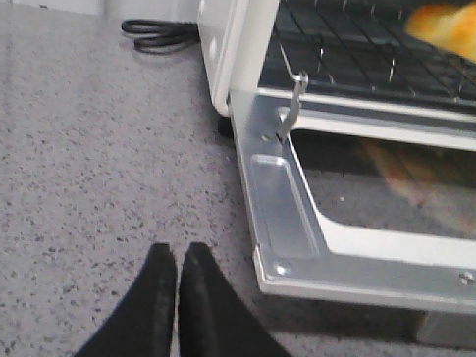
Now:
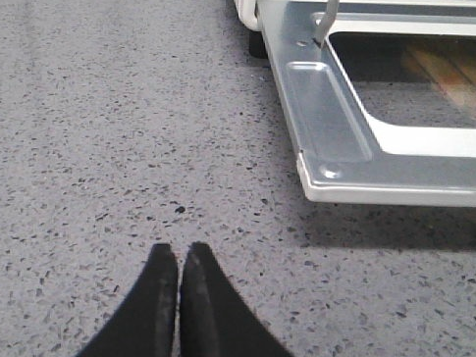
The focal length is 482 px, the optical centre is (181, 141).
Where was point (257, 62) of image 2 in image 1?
[225, 141]
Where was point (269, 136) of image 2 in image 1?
[230, 217]
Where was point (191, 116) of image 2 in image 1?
[160, 191]
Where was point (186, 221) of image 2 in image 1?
hidden
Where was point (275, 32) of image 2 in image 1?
[243, 124]
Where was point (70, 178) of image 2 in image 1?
[41, 246]
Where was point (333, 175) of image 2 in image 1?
[284, 271]
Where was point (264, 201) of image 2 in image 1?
hidden
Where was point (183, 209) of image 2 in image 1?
hidden
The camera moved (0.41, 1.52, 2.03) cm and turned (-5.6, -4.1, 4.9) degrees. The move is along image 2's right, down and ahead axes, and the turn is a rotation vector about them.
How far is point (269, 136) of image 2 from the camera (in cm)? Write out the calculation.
Match in image 1: (230, 217)
Lens distortion: small
With the camera's turn undone = (230, 217) rotated by (5.6, 4.1, -4.9) degrees = (269, 164)
Shift in y = 164 - 136 = 28 px
Pixels from centre = 164 - 141 = 23 px
Depth = (focal length · move down - pixels from centre · move ahead) / shift = (482 · 1.52 - 23 · 2.03) / 28 = (732.64 - 46.69) / 28 = 685.95 / 28 = 24.5 cm
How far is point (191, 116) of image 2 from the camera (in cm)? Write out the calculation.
Match in image 1: (160, 191)
Lens distortion: small
With the camera's turn undone = (160, 191) rotated by (5.6, 4.1, -4.9) degrees = (197, 144)
Shift in y = 144 - 116 = 28 px
Pixels from centre = 144 - 141 = 3 px
Depth = (focal length · move down - pixels from centre · move ahead) / shift = (482 · 1.52 - 3 · 2.03) / 28 = (732.64 - 6.09) / 28 = 726.55 / 28 = 25.9 cm
